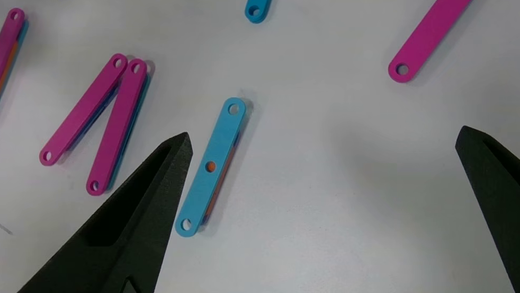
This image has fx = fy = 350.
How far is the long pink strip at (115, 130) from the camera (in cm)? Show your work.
Physical size ≈ 12.9 cm
Edge pixels: (94, 195), (140, 59)
Apparent size = √((140 − 94)² + (195 − 59)²) = 144 px
Distance from the camera = focal length × physical size ÷ apparent size = 350 × 12.9 ÷ 144 = 31.4 cm
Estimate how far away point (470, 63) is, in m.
0.250
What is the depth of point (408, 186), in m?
0.248
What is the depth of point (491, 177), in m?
0.102
